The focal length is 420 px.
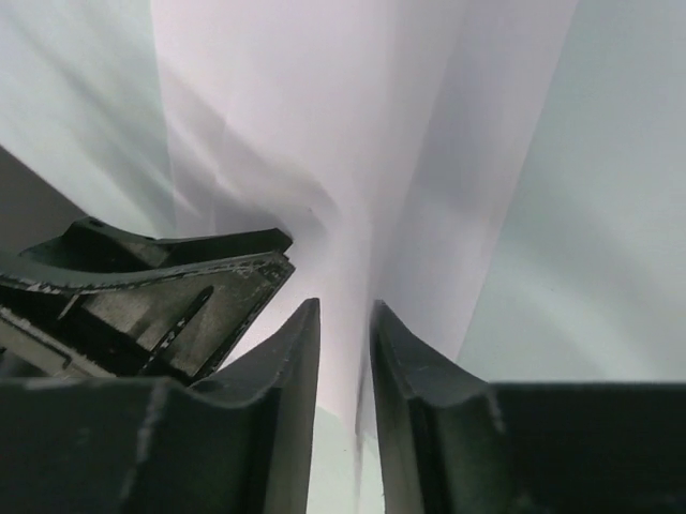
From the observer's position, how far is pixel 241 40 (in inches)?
8.18

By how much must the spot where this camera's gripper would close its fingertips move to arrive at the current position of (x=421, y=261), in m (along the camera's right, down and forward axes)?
(0.038, -0.016, 0.058)

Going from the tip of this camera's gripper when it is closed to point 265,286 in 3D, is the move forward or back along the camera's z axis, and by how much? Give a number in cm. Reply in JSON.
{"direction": "forward", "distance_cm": 4.0}

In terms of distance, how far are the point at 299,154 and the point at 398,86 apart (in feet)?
0.213

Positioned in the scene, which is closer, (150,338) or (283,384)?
(283,384)

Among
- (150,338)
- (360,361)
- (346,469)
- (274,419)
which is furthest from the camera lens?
(346,469)

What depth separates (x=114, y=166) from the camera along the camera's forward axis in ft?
1.007

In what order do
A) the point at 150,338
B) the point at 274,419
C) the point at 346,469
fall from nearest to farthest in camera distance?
1. the point at 274,419
2. the point at 150,338
3. the point at 346,469

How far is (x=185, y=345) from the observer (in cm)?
18.6

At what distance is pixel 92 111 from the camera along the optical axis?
293mm

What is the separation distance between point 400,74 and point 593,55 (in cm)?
7.1

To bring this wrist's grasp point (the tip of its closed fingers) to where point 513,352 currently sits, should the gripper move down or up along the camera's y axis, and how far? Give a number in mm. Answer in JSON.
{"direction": "down", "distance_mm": 29}

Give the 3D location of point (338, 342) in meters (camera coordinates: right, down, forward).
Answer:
(-0.006, 0.052, 0.263)

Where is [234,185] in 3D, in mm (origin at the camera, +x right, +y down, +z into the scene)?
(-69, -45, 253)

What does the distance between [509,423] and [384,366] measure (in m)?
0.072

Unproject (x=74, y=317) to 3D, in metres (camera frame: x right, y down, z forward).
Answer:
(-0.113, 0.024, 0.171)

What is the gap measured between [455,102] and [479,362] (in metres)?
0.128

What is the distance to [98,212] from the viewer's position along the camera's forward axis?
345mm

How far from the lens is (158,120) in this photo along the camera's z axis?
26.3cm

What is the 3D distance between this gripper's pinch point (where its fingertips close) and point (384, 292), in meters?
0.081

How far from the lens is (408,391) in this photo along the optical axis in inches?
2.78

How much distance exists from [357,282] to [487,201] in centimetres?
8.6

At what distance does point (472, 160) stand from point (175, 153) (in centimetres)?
18.9

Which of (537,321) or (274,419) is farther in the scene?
(537,321)

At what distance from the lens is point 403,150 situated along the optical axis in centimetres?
18.8

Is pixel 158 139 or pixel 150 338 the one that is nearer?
pixel 150 338

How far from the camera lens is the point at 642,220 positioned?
15.3 cm
